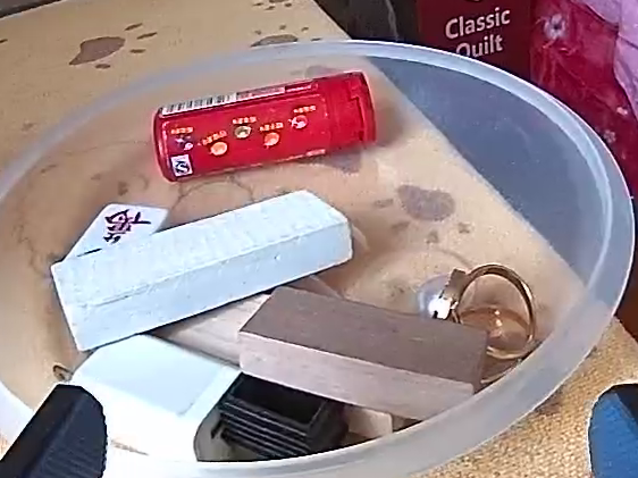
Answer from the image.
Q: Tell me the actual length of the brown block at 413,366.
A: 5.9 cm.
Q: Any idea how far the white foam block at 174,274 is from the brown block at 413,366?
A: 7.4 cm.
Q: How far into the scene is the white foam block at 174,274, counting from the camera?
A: 19.2 cm.
